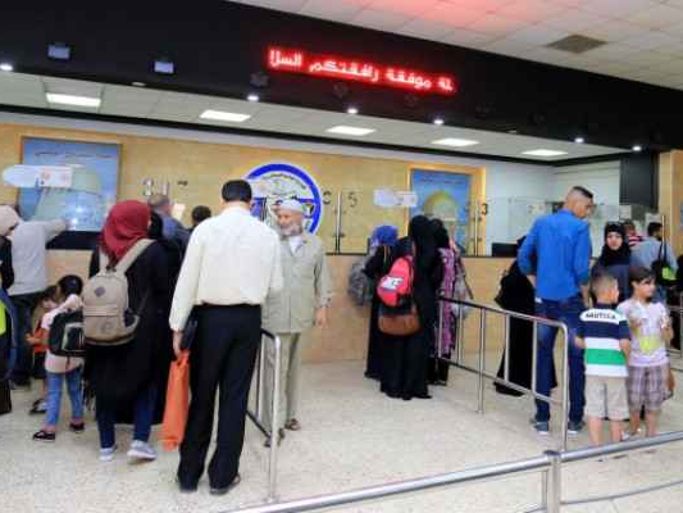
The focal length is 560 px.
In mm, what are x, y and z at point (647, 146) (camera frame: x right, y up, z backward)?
(4173, 1493, -7675)

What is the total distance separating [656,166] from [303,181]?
5.37m

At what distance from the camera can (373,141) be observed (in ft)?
31.6

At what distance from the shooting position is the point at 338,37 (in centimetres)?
589

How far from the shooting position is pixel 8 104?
7651 millimetres

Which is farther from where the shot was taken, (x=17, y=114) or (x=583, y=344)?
(x=17, y=114)

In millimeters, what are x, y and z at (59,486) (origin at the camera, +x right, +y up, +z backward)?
(-1381, -1127, -2735)

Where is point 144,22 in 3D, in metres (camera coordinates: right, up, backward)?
(-1.77, 2.10, -5.01)

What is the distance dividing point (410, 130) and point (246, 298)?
20.9ft

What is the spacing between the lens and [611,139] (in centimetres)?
737

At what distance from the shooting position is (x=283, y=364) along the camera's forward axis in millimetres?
3589

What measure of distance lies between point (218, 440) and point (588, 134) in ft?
20.7

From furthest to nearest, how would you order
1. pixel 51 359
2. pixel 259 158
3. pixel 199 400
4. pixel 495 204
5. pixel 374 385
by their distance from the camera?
1. pixel 259 158
2. pixel 495 204
3. pixel 374 385
4. pixel 51 359
5. pixel 199 400

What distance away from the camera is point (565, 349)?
10.6 feet

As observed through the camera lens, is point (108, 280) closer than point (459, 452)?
Yes

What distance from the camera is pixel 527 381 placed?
4497mm

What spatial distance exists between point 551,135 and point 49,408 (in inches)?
245

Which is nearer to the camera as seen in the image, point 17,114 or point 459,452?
point 459,452

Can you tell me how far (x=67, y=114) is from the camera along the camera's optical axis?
797 centimetres

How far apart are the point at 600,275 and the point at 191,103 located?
5.59m

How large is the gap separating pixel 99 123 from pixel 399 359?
6139mm

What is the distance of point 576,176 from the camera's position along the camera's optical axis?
36.7 feet

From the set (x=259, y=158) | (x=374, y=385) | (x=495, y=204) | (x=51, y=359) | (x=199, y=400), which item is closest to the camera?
(x=199, y=400)
